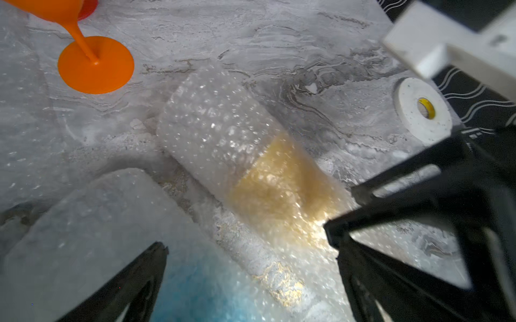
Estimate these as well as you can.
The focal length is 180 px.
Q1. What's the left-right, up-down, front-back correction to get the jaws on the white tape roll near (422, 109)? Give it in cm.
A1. 32.8 centimetres right, 0.1 centimetres up, 28.8 centimetres forward

